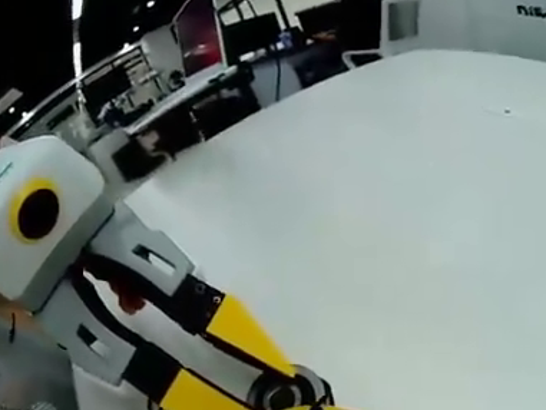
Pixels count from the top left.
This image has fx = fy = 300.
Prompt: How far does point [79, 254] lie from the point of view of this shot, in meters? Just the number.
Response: 0.142

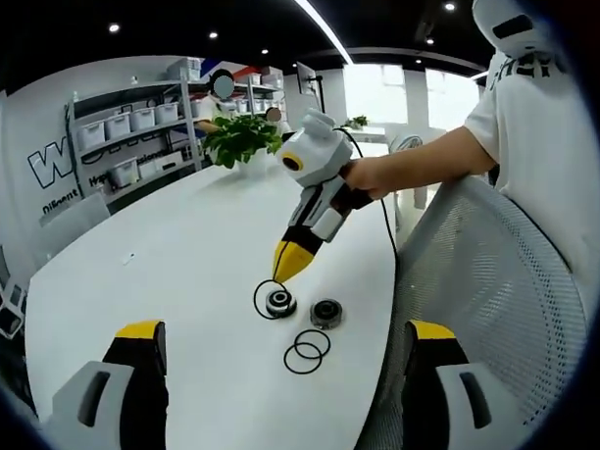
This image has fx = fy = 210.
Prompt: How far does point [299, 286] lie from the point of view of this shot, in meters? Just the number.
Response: 0.313

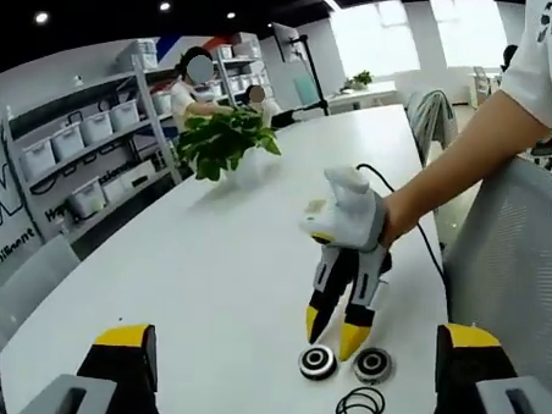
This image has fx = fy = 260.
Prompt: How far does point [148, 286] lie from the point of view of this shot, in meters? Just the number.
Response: 0.540

